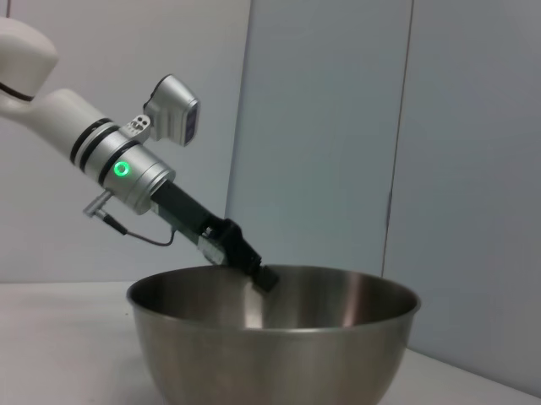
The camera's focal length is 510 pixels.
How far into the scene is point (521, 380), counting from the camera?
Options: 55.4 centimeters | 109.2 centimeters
55.4 centimeters
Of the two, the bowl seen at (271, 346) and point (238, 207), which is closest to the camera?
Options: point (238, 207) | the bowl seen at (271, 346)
the bowl seen at (271, 346)
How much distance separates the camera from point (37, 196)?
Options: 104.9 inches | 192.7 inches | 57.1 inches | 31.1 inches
31.1 inches
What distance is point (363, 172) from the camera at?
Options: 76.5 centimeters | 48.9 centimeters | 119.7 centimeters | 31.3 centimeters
76.5 centimeters
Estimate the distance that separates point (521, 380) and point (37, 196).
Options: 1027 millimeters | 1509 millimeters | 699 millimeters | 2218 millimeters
699 millimeters
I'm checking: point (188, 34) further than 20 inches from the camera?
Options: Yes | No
Yes
